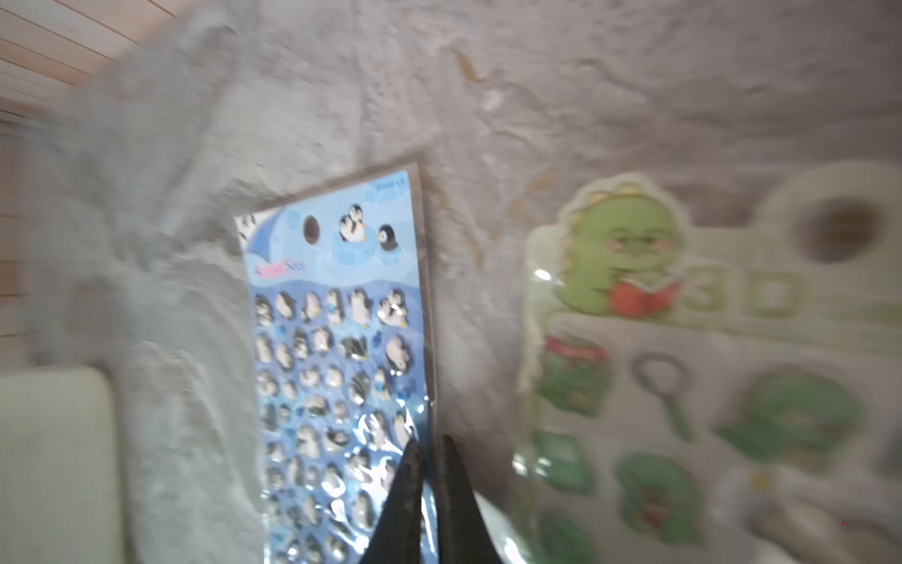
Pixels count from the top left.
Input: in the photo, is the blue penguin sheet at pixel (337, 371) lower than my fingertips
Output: No.
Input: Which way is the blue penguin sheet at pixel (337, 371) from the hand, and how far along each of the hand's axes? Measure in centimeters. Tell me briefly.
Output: I'd say 3.7 centimeters to the left, 0.8 centimeters up and 2.7 centimeters forward.
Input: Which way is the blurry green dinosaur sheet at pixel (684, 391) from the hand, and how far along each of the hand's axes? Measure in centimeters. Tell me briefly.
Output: I'd say 5.2 centimeters to the right, 3.9 centimeters up and 1.3 centimeters back.
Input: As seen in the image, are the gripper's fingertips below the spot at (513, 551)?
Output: No.
